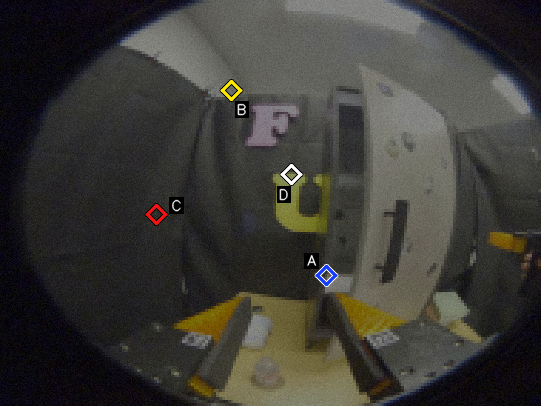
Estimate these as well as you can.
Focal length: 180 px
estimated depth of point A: 16.2 inches
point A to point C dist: 32.3 inches
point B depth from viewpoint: 77.8 inches
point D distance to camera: 36.1 inches
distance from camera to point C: 30.6 inches
